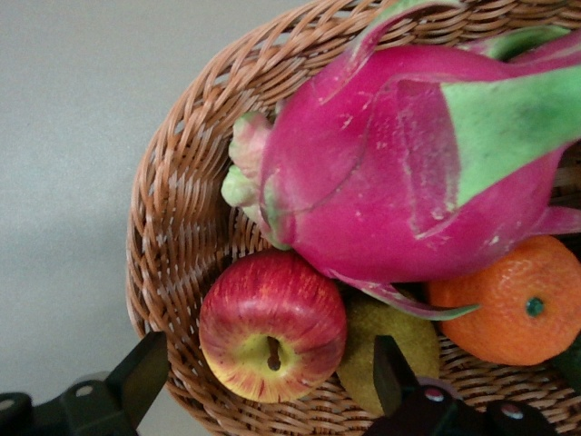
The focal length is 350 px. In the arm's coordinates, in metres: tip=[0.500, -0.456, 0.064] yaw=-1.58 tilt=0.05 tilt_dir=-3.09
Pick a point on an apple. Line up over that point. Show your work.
Apple: at (273, 317)
Spot straight below the gripper: (271, 354)
Error right in the image ≈ 0.002 m
Error up in the image ≈ 0.024 m
Image right, in the arm's axes = (cos(yaw), sin(yaw)) = (cos(-1.58), sin(-1.58)) = (-0.009, -1.000)
Image up, in the arm's axes = (-sin(yaw), cos(yaw)) = (1.000, -0.009)
Move = error right · image right + error up · image up = 0.002 · (-0.009, -1.000) + 0.024 · (1.000, -0.009) = (0.024, -0.002) m
New position = tip + move = (0.500, -0.456) + (0.024, -0.002) = (0.524, -0.458) m
Distance to move = √(0.024² + (-0.002)²) = 0.024 m
Lined up before the move (within 0.02 m)? 0.024 ≥ 0.02, so no
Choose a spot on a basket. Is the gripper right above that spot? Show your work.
Basket: at (186, 235)
Spot straight below the gripper: (271, 354)
Error right in the image ≈ -0.042 m
Error up in the image ≈ 0.054 m
Image right, in the arm's axes = (cos(yaw), sin(yaw)) = (cos(-1.58), sin(-1.58)) = (-0.009, -1.000)
Image up, in the arm's axes = (-sin(yaw), cos(yaw)) = (1.000, -0.009)
Move = error right · image right + error up · image up = -0.042 · (-0.009, -1.000) + 0.054 · (1.000, -0.009) = (0.054, 0.042) m
New position = tip + move = (0.500, -0.456) + (0.054, 0.042) = (0.554, -0.414) m
Distance to move = √(0.054² + 0.042²) = 0.068 m
Lined up (within 0.02 m)? 0.068 ≥ 0.02, so no
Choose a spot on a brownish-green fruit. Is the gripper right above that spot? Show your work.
Brownish-green fruit: at (372, 318)
Spot straight below the gripper: (271, 354)
Error right in the image ≈ 0.051 m
Error up in the image ≈ 0.010 m
Image right, in the arm's axes = (cos(yaw), sin(yaw)) = (cos(-1.58), sin(-1.58)) = (-0.009, -1.000)
Image up, in the arm's axes = (-sin(yaw), cos(yaw)) = (1.000, -0.009)
Move = error right · image right + error up · image up = 0.051 · (-0.009, -1.000) + 0.010 · (1.000, -0.009) = (0.010, -0.051) m
New position = tip + move = (0.500, -0.456) + (0.010, -0.051) = (0.510, -0.507) m
Distance to move = √(0.010² + (-0.051)²) = 0.052 m
Lined up (within 0.02 m)? 0.052 ≥ 0.02, so no
